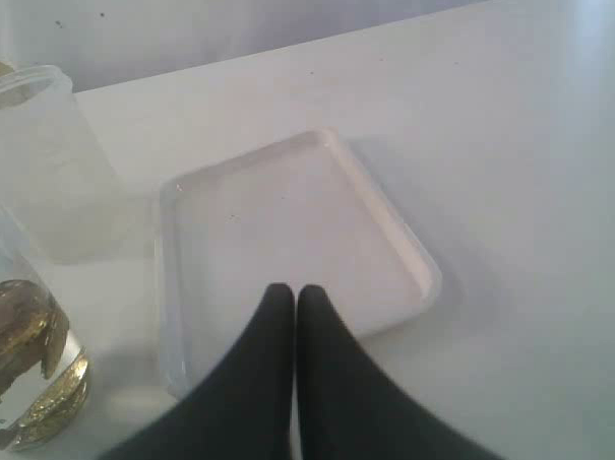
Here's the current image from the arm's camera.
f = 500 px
Question: 50 millimetres forward along the gripper axis — would that still leave it short of the measuring cup at [10, 366]? (Y/N)
Answer: Y

Question: Which way is the measuring cup at [10, 366] from the gripper, left or right? Tell me briefly.
Answer: It's left for the measuring cup at [10, 366].

Question: Looking through the wrist camera, do I go up or down to face the measuring cup at [10, 366] head-on? Tell me briefly.
Answer: Down, in the image.

